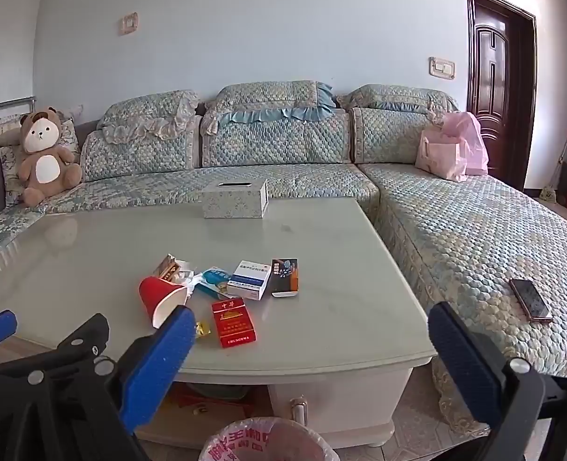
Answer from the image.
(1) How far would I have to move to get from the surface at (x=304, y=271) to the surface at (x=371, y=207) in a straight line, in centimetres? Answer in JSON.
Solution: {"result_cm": 75.7}
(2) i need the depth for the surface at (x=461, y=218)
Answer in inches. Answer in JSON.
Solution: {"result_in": 36.0}
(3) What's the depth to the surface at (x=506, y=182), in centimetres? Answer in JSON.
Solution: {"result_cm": 240.5}
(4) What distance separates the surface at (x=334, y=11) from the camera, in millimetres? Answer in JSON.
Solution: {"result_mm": 1659}
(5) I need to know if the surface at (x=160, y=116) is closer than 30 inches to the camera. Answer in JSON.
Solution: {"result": false}
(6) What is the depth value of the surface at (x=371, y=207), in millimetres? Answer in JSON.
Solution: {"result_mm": 1246}
